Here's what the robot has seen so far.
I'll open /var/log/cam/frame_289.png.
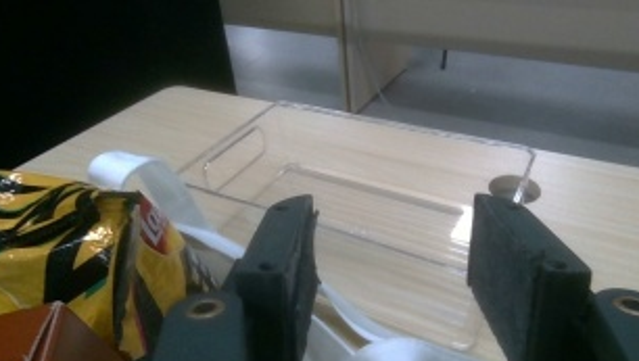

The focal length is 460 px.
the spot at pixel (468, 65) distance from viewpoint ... 219.5 cm.
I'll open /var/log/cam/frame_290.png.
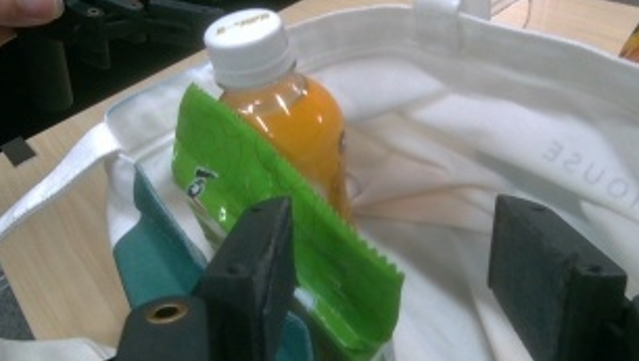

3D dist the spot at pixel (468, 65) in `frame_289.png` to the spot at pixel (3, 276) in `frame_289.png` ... 227.7 cm.
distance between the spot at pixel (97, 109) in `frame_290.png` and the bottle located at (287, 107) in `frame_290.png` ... 38.3 cm.
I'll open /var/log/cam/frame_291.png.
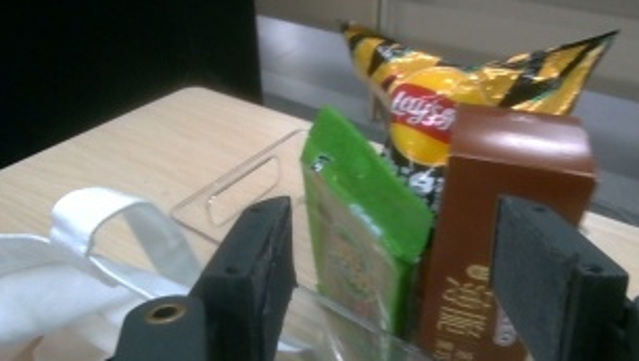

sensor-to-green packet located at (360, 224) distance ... 22.9 cm.
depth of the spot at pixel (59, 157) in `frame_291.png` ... 54.2 cm.
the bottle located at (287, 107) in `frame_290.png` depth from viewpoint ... 17.5 cm.
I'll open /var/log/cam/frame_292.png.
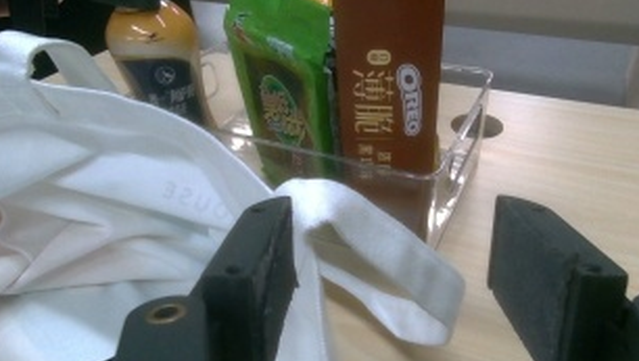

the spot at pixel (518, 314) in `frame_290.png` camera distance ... 8.3 cm.
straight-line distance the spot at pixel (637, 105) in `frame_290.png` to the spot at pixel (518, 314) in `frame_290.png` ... 12.5 cm.
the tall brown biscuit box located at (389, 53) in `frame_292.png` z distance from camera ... 22.8 cm.
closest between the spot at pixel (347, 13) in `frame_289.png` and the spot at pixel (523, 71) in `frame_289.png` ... The spot at pixel (347, 13) in `frame_289.png`.
